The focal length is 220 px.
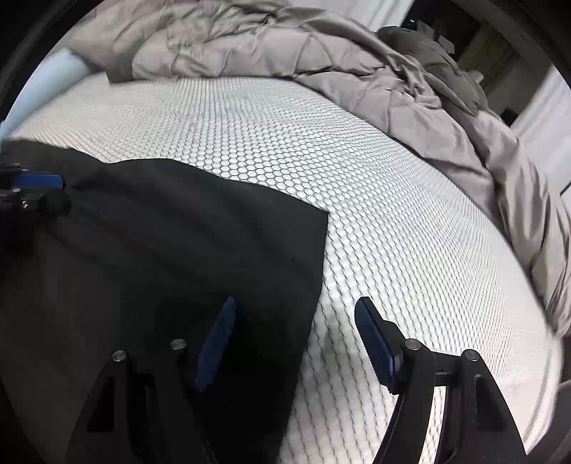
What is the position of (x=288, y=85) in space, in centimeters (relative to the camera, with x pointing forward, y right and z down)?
(36.0, -0.6, -31.5)

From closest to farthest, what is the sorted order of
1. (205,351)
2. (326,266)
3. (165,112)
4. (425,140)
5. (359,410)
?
1. (205,351)
2. (359,410)
3. (326,266)
4. (165,112)
5. (425,140)

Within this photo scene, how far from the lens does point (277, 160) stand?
212 millimetres

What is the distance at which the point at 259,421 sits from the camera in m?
0.09

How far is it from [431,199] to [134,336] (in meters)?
0.35

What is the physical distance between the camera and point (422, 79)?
0.32 metres

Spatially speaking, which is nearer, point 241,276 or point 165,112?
point 241,276

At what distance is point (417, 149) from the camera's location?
1.071 feet

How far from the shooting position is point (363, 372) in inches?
4.75

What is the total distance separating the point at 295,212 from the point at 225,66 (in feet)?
1.27

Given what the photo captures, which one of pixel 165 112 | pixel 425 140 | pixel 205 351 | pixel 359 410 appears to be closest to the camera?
pixel 205 351

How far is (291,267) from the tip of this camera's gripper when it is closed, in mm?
27

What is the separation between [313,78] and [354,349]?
0.46 metres

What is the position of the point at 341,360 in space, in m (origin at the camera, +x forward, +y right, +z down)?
(0.122, 0.032, 0.075)

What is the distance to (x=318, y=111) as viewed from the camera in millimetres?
309

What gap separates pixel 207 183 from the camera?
0.17m

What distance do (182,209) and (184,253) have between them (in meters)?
0.04

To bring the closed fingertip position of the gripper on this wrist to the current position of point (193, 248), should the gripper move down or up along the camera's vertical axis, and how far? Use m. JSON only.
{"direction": "up", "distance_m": 0.032}

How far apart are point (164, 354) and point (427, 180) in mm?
378

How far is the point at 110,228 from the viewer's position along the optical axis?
12.3 cm

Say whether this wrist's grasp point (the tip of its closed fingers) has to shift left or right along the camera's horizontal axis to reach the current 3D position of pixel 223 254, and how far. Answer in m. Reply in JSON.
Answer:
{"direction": "left", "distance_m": 0.045}

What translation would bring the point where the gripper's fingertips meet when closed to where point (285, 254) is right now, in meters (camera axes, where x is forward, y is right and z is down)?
(0.022, -0.005, -0.028)

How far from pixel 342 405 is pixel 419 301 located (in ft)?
0.36

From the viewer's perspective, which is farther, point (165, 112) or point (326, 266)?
point (165, 112)

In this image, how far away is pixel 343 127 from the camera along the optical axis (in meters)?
0.29

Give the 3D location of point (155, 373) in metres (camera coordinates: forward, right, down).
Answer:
(0.053, -0.045, 0.044)

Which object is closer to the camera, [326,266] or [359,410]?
[359,410]
